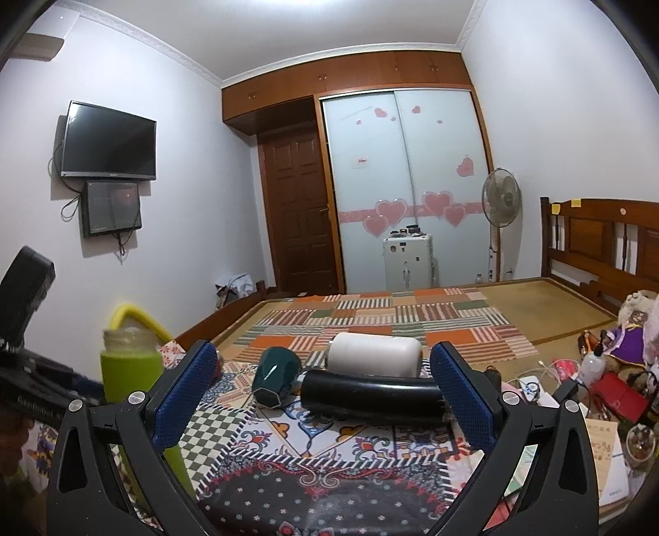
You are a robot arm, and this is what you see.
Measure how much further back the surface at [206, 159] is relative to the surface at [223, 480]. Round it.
1.8 metres
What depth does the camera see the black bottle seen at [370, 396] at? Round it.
0.3 metres
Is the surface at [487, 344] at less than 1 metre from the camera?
yes
